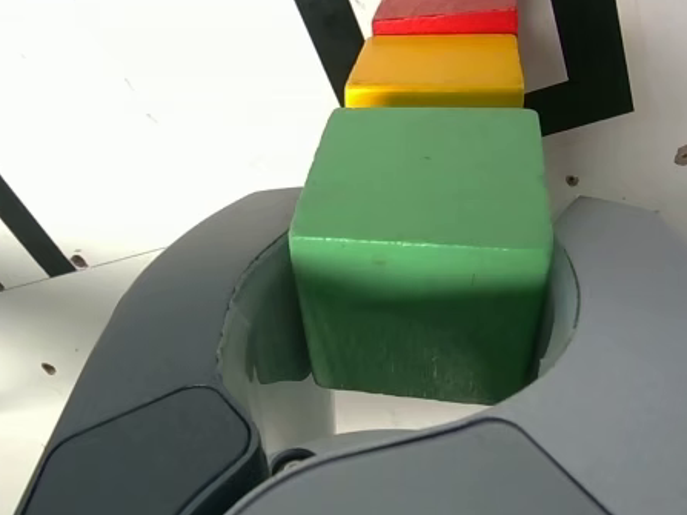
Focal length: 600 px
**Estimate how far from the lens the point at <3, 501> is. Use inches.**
19.7 in

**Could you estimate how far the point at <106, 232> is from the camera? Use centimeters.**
28.9 cm

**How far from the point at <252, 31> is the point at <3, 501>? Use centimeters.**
48.4 cm

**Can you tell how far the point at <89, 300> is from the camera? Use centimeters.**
32.2 cm

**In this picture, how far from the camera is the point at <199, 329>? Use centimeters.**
8.3 cm

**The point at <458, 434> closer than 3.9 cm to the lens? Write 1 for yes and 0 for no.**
0

